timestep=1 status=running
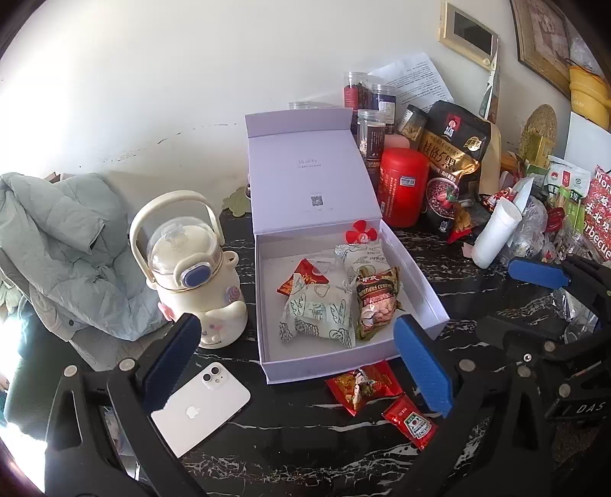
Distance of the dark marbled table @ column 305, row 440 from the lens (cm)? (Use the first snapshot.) 18.5
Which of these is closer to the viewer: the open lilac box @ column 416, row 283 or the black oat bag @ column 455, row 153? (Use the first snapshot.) open lilac box
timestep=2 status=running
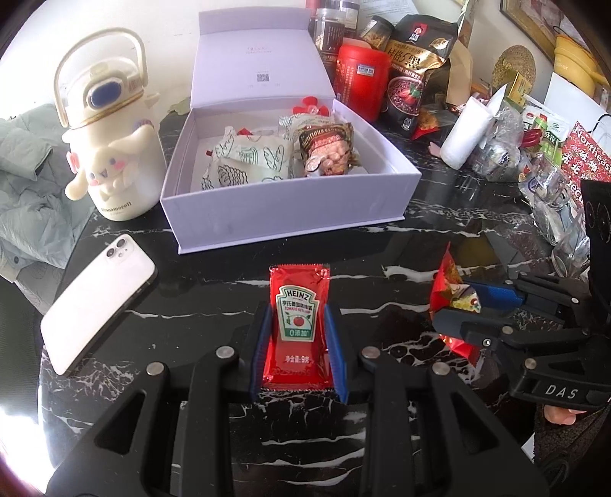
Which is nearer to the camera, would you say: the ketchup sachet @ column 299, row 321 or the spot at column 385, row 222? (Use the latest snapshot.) ketchup sachet @ column 299, row 321
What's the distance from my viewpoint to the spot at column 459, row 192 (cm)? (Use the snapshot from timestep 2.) 28.8
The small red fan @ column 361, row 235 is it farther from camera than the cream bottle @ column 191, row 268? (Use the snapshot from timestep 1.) Yes
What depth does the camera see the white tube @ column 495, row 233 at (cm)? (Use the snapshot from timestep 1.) 31.2
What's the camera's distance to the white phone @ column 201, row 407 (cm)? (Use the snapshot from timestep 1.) 20.7
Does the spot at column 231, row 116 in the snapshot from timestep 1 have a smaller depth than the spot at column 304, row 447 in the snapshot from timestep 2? No
